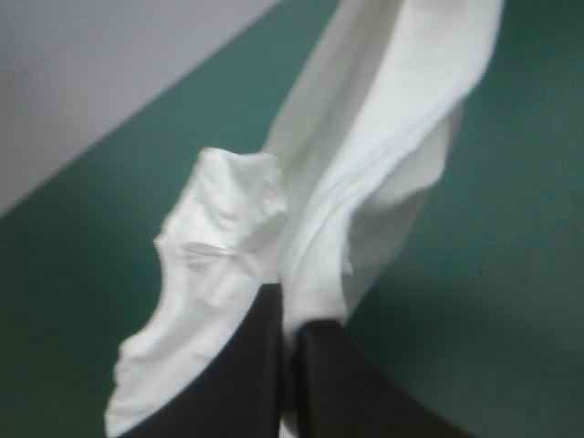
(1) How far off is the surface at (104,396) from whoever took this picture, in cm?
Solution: 49.5 centimeters
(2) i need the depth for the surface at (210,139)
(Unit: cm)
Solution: 65.2 centimeters
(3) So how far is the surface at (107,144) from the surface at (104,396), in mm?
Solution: 362 millimeters
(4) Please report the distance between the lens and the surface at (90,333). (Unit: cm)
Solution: 53.7 centimeters
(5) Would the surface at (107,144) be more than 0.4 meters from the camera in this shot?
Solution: Yes
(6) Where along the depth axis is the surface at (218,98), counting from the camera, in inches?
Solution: 27.2 inches
